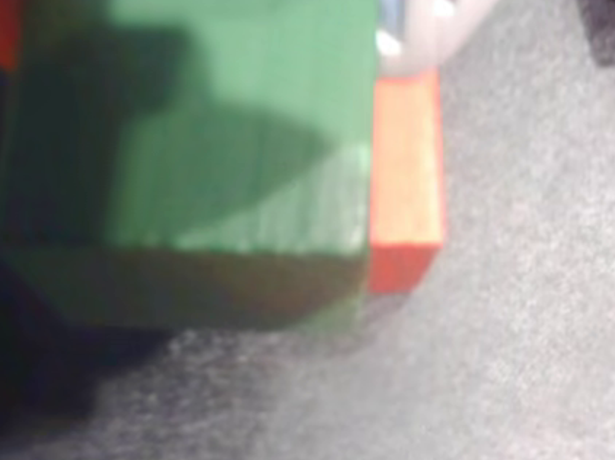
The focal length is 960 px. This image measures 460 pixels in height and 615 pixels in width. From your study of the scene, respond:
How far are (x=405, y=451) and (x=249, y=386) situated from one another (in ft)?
0.09

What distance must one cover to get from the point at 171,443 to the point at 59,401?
19mm

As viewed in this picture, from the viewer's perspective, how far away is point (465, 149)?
0.550 ft

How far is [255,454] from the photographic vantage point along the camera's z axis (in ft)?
0.50

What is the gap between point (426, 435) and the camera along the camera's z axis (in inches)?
5.99

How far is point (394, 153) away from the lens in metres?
0.13

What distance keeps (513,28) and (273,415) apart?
8.4cm

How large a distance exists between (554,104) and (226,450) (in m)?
0.08

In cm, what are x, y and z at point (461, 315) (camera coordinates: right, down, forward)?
(2.6, 1.4, 15.8)

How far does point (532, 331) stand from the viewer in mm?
157

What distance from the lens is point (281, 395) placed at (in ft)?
0.51

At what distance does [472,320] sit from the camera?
0.16m

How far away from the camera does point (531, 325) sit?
158 millimetres

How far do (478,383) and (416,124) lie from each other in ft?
0.16

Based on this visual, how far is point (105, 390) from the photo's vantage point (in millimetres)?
154

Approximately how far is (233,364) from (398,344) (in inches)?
1.06

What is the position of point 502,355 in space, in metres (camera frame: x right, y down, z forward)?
(0.032, 0.021, 0.156)

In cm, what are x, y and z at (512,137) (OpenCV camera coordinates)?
(3.6, -1.7, 16.8)
